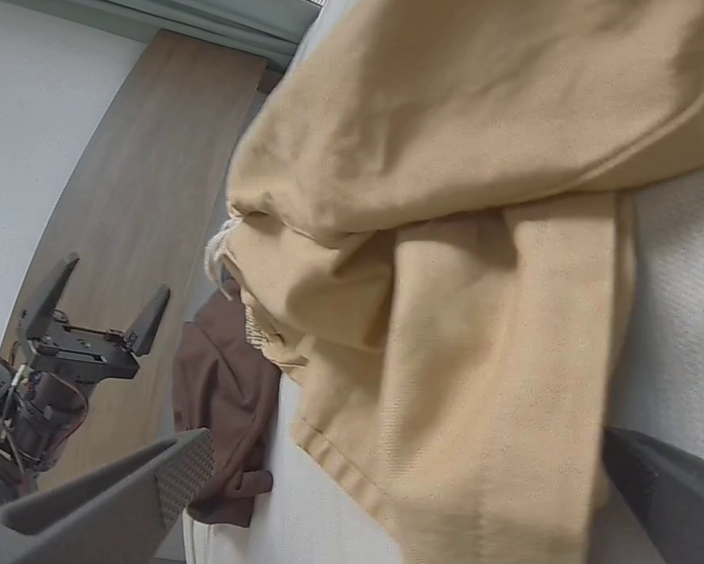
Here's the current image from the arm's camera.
Operator: Which is nearer in depth, the spot at pixel (274,285) or the spot at pixel (196,207)?
Robot: Should be the spot at pixel (274,285).
Operator: The spot at pixel (219,55) further away than the spot at pixel (577,24)? (Y/N)
Robot: Y
Operator: Say which is nearer to the lens: the spot at pixel (199,25) or the spot at pixel (331,97).
Robot: The nearer one is the spot at pixel (331,97).
Operator: depth from camera for the spot at pixel (80,128)
I need it in inches.
Robot: Depth: 41.3 inches.
Operator: Can you estimate how far the spot at pixel (199,25) is from the spot at pixel (577,24), in inches?
Robot: Around 55.4 inches.
Operator: Give the 3D distance separating the spot at pixel (80,128) and the spot at pixel (219,55). I need it in inches.
Robot: About 19.7 inches, straight-line.
Operator: I want to know how far the spot at pixel (274,285) is from the spot at pixel (196,207). I need it in inches.
Robot: I'd say 38.0 inches.
